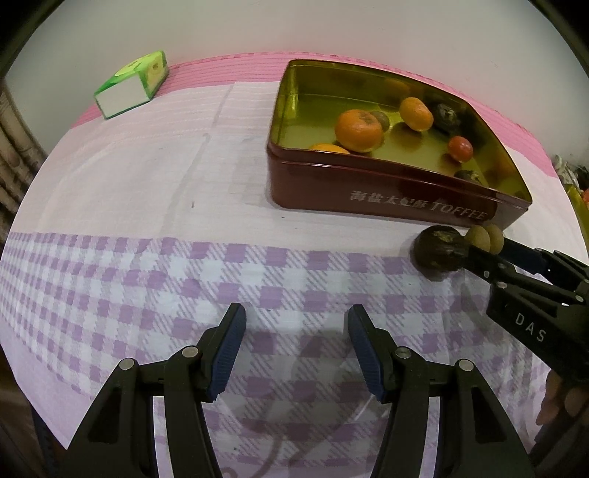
A string stretched from the dark fruit located at <440, 252> to the tin located at <387, 199> would measure 49 millimetres.
A string stretched from pixel <120, 125> to pixel <115, 298> would measure 265 millimetres.
A string stretched from pixel <165, 259> to pixel <140, 247> would measure 27 millimetres.
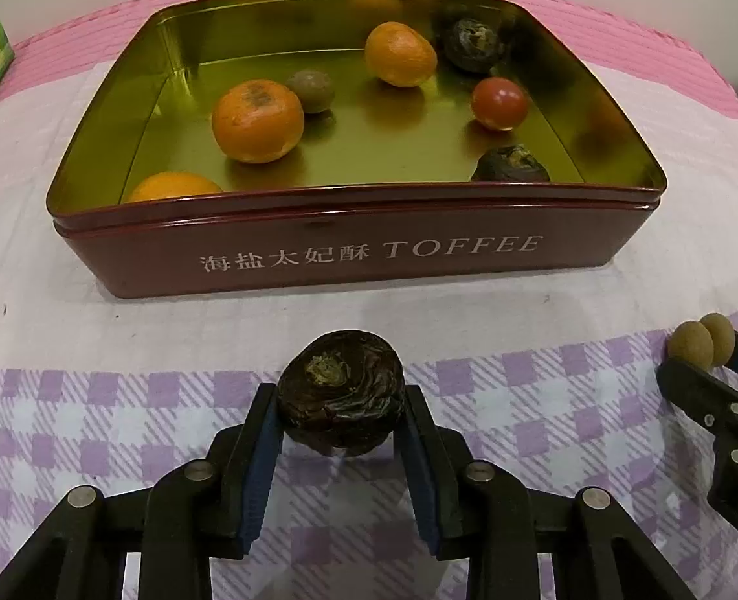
A string stretched from pixel <421, 304> to the dark wrinkled fruit located at <340, 389> would measure 54 millimetres.
A string stretched from pixel <367, 98> to the red TOFFEE tin located at <368, 258> would measure 119 millimetres.
A string stretched from pixel <615, 382> to the checked tablecloth located at <12, 437> would measure 244 millimetres.
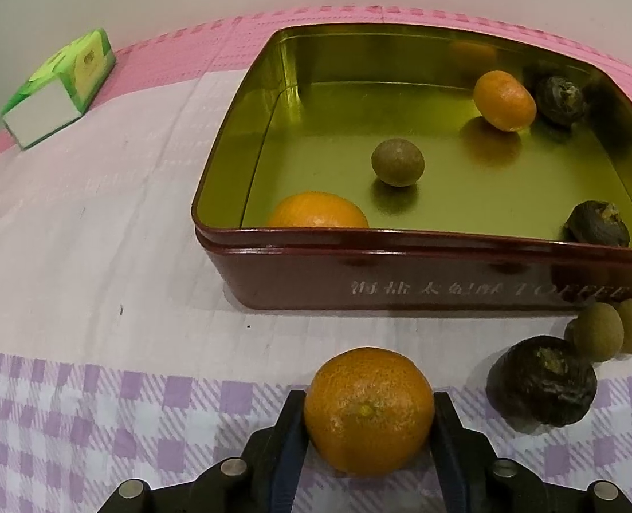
A string stretched from the checked cloth located at <79, 435> to pixel <85, 355> would measure 39 millimetres.
A string stretched from pixel <149, 105> to pixel <322, 300> would measure 243 millimetres.
A string stretched from pixel <102, 330> to pixel <422, 212> would measure 166 millimetres.
